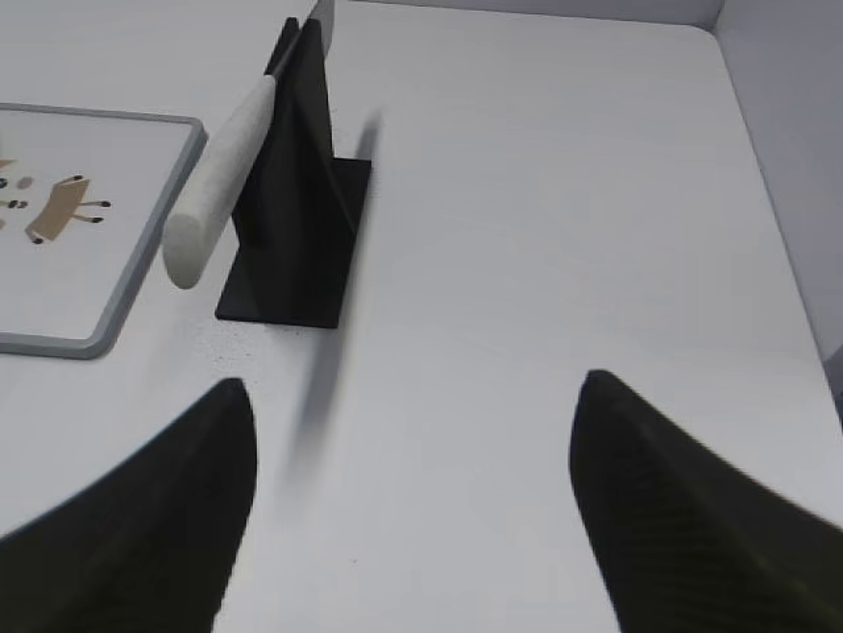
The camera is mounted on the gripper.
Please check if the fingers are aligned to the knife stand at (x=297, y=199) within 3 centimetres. No.
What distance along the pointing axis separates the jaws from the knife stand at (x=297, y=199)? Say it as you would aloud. Twenty-nine centimetres.
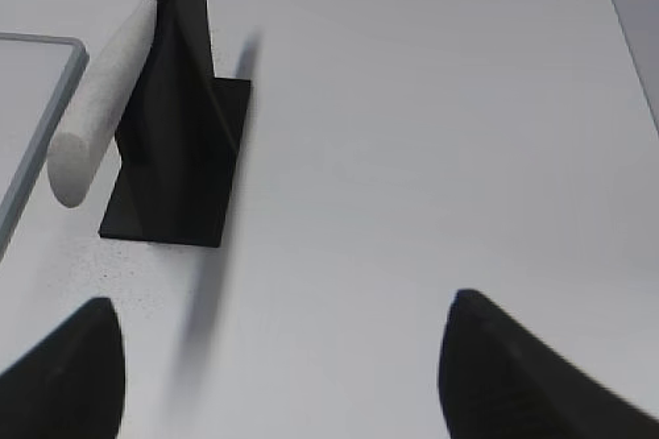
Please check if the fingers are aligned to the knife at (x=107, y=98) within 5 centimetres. No.
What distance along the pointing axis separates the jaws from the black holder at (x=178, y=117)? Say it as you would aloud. Twenty-nine centimetres.
